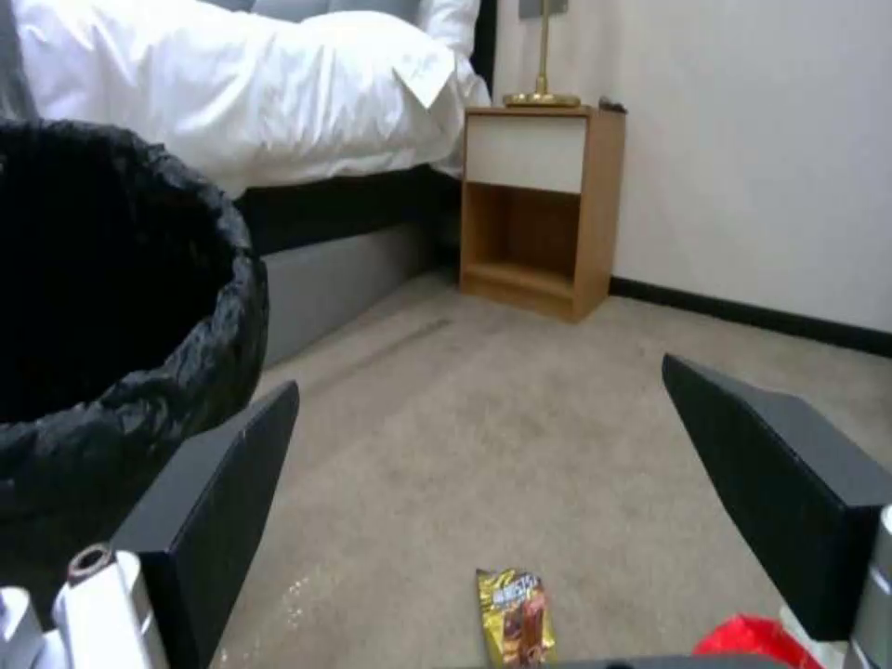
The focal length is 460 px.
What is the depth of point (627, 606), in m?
0.529
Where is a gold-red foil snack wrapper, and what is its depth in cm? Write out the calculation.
Location: (516, 614)
Edge pixels: (482, 622), (549, 612)
Apparent size = sqrt((549 - 482)^2 + (622 - 612)^2) = 68 px
Physical size: about 7.3 cm
Distance from the camera = focal length * physical size / apparent size = 460 * 7.3 / 68 = 49.4 cm
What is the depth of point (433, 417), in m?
0.862
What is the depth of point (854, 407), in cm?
94.1
